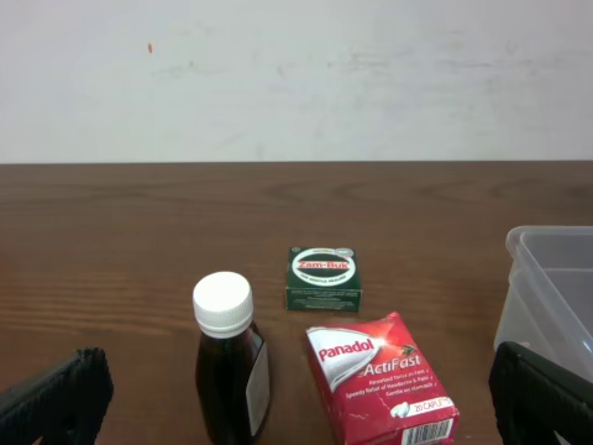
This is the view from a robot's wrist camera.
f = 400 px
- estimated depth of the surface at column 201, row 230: 18.1in
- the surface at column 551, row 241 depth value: 10.0in
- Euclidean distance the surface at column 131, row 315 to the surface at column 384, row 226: 11.0in
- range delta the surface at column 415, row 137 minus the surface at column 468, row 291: 9.1in
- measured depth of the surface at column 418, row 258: 16.0in
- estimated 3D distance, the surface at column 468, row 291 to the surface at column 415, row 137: 11.7in
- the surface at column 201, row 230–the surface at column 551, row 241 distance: 13.3in
